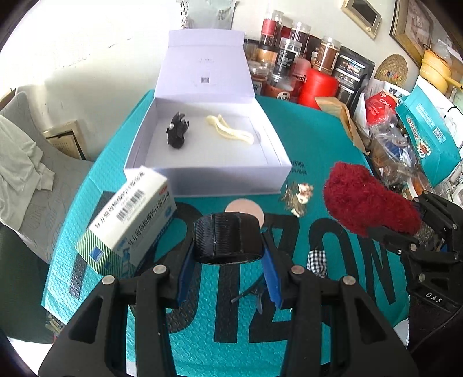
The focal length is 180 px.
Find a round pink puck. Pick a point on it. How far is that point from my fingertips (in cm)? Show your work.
Where the fingertips would meet: pixel (228, 233), depth ≈ 13.1 cm
Round pink puck: pixel (249, 207), depth ≈ 22.9 cm
Ahead = object depth - fingertip depth = 22.9 - 13.1 = 9.8 cm
Right of the fingertips ≈ 2.6 cm
Down from the fingertips ≈ -0.8 cm
Straight-line distance = √(ahead² + right² + down²) = √(9.8² + 2.6² + (-0.8)²) = 10.2 cm
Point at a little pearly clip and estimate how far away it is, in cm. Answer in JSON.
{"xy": [298, 194], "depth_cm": 23.4}
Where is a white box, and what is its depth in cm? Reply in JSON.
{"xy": [202, 180], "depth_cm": 23.1}
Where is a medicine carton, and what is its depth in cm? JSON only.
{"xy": [130, 220], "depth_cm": 14.3}
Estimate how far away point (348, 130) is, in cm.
34.8
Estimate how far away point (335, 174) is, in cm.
12.7
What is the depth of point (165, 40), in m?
0.41
